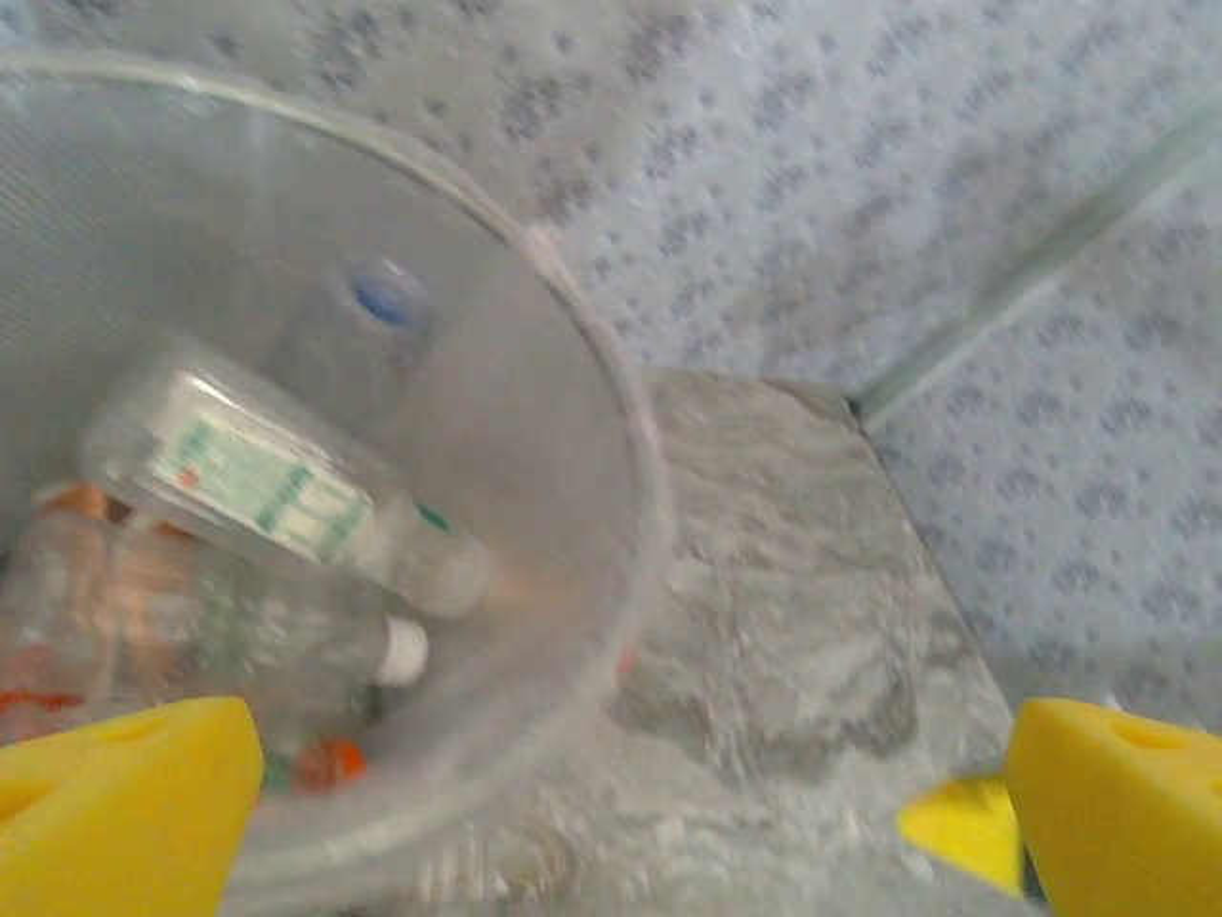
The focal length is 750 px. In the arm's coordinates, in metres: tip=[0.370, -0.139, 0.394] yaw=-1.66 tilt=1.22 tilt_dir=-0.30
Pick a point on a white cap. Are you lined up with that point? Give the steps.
White cap: pixel (405, 658)
Going straight down, the gripper lands at: (392, 896)
Error right in the image ≈ 0.021 m
Error up in the image ≈ 0.123 m
Image right, in the arm's axes = (cos(yaw), sin(yaw)) = (cos(-1.66), sin(-1.66)) = (-0.089, -0.996)
Image up, in the arm's axes = (-sin(yaw), cos(yaw)) = (0.996, -0.089)
Move = error right × image right + error up × image up = 0.021 × (-0.089, -0.996) + 0.123 × (0.996, -0.089) = (0.121, -0.032) m
New position = tip + move = (0.370, -0.139) + (0.121, -0.032) = (0.491, -0.171) m
Length of the move = √(0.121² + (-0.032)²) = 0.125 m
Lined up (within 0.02 m)? 0.125 ≥ 0.02, so no
